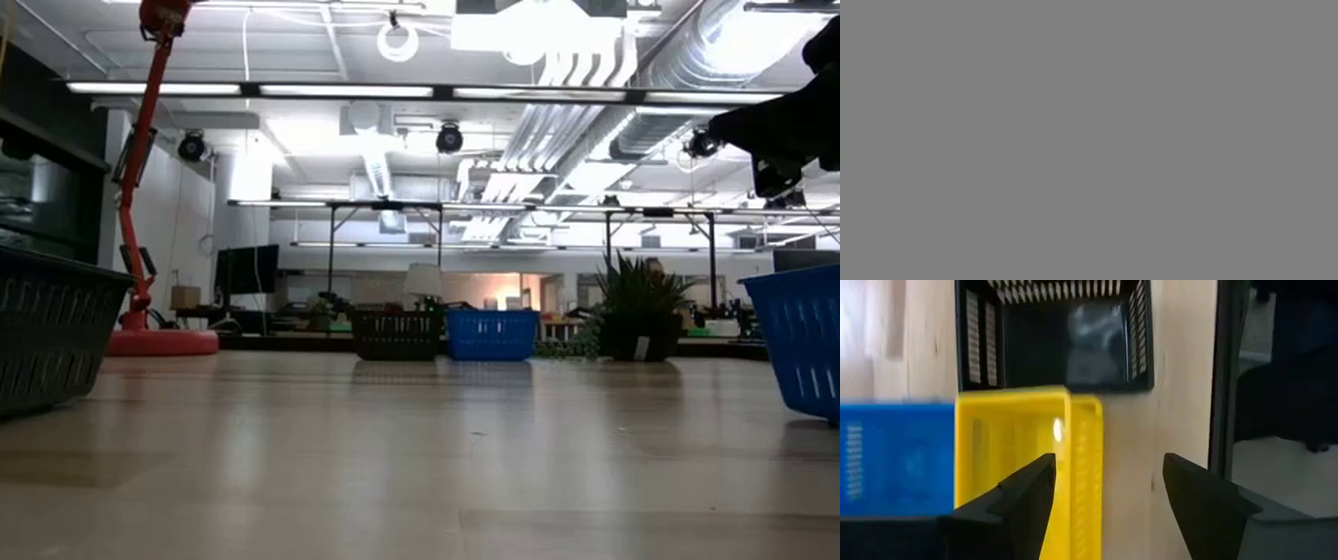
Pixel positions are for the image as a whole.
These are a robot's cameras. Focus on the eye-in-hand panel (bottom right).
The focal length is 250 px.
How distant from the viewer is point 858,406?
23.9 cm

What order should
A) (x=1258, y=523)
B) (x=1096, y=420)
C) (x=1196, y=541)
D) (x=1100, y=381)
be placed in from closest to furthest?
(x=1258, y=523)
(x=1196, y=541)
(x=1096, y=420)
(x=1100, y=381)

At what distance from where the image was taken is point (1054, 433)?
24.2 cm

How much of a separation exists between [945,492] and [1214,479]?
28.5 cm

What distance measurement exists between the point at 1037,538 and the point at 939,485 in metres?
0.25

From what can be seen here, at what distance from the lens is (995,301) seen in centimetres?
24.7

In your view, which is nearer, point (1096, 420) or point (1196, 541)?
point (1196, 541)

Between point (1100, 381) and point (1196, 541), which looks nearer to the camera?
point (1196, 541)

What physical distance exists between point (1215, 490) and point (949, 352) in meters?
0.29

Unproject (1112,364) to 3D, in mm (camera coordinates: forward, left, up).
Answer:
(254, -22, 58)

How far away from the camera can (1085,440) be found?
212 mm

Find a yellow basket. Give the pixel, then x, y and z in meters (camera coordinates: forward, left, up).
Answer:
(1020, 459), at (0.249, 0.070, -0.037)

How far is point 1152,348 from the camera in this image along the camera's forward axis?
0.20 m

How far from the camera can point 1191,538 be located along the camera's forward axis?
0.273 ft

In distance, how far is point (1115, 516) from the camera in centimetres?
26.4

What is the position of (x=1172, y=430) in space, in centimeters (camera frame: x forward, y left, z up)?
(25.7, -8.3, -0.8)

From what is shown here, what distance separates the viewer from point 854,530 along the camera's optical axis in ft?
0.11

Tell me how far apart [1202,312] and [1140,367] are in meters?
0.10
